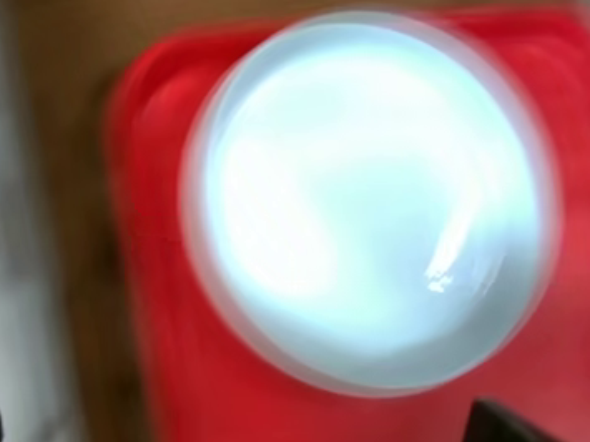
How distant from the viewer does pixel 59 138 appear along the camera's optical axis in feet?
0.798

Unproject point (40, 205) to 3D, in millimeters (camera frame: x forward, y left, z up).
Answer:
(236, 117, 7)

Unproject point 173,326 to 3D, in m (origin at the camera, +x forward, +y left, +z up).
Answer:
(0.244, 0.056, -0.049)

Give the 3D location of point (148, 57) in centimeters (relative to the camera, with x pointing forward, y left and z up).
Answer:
(25.2, 7.0, 7.8)

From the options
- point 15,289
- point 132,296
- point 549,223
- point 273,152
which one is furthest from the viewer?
point 549,223

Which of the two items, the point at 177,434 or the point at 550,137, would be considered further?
the point at 550,137

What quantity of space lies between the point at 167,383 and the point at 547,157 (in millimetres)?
243

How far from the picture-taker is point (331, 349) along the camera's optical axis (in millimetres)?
258

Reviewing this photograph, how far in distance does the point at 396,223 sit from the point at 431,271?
0.030m

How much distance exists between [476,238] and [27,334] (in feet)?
0.737

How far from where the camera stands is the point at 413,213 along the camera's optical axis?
28.4cm

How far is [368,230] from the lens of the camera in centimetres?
27.4

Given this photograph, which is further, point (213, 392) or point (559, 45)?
point (559, 45)

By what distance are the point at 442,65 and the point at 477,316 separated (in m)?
0.131

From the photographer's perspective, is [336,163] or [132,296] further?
[336,163]

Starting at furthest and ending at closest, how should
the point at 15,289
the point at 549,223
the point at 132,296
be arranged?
the point at 549,223 > the point at 132,296 > the point at 15,289

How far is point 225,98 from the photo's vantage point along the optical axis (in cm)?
26.0

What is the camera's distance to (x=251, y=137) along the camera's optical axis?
264mm

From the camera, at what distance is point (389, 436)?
26.9 cm

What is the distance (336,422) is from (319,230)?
0.307ft

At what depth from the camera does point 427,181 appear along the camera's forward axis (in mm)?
288

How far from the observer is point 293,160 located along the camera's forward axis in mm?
268

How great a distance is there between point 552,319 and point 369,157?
0.137m
